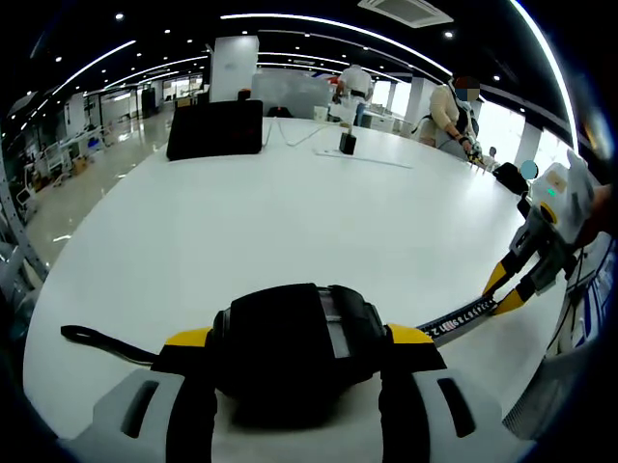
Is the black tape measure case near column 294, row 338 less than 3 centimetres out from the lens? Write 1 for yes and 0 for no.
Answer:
0
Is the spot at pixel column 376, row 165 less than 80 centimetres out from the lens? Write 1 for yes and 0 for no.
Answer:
1
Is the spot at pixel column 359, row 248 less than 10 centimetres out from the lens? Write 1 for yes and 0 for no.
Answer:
0
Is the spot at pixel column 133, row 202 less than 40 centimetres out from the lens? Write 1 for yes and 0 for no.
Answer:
1
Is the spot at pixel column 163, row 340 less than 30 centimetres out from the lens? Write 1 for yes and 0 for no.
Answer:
1
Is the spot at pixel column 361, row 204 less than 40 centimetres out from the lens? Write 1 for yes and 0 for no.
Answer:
1
